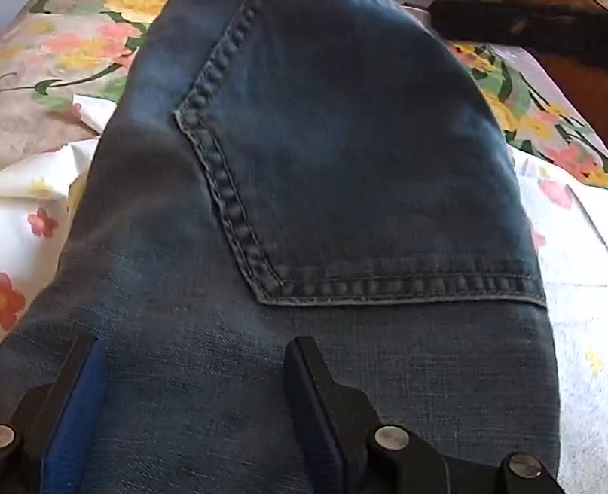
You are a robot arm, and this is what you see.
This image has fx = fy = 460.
real distance the spot at pixel <416, 164> to the spot at pixel <330, 79> - 4.9 cm
depth of the spot at pixel <434, 93> - 18.7 cm
the spot at pixel <325, 424> depth value - 8.6 cm
the spot at pixel <175, 127> to the spot at pixel <434, 93> straight line - 10.9 cm
depth at the spot at pixel <259, 427> - 10.8 cm
the spot at pixel <416, 164> depth (from camera) - 17.3 cm
the spot at pixel <187, 95> depth - 17.1 cm
lens-to-spot at pixel <330, 79> distance - 18.1 cm
